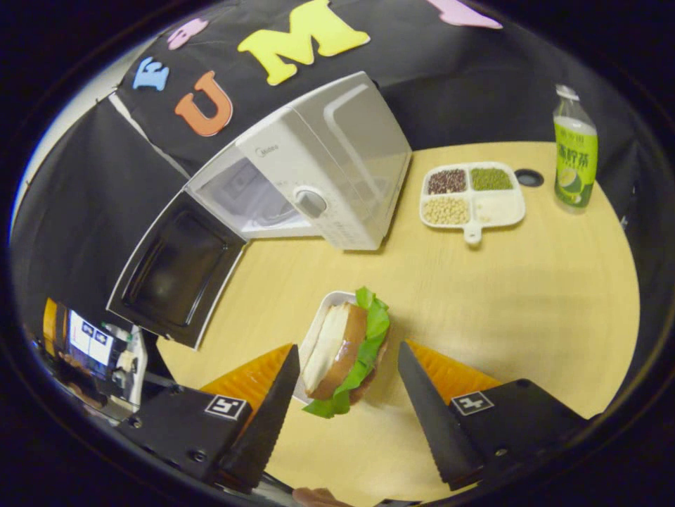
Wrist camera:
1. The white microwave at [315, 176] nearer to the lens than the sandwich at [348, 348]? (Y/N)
N
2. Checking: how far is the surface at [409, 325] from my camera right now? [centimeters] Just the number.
24.3
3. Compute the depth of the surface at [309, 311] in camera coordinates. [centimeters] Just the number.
33.3
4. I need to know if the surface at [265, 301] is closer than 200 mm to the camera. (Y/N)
N
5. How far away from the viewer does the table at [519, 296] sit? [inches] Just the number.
7.4
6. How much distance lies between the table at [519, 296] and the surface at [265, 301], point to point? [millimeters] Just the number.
402
